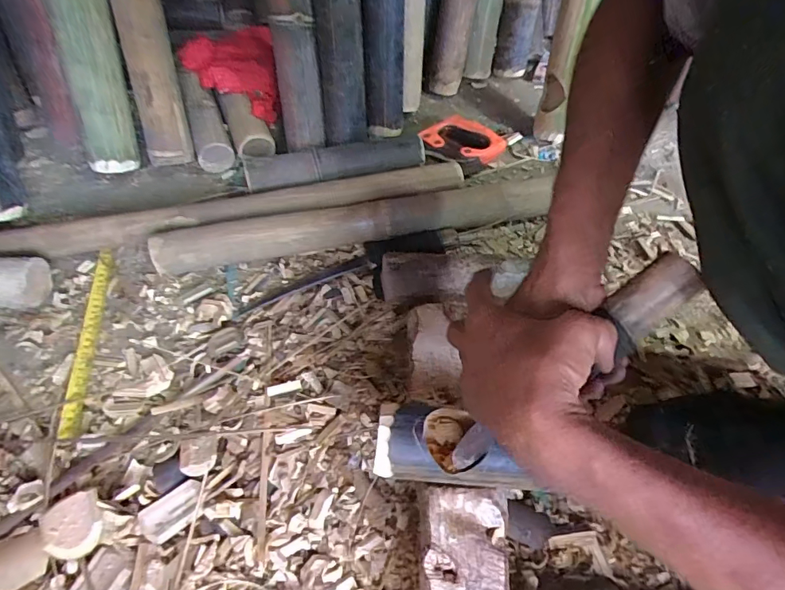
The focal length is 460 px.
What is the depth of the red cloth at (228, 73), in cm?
77.7
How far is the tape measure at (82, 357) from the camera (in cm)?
54.8
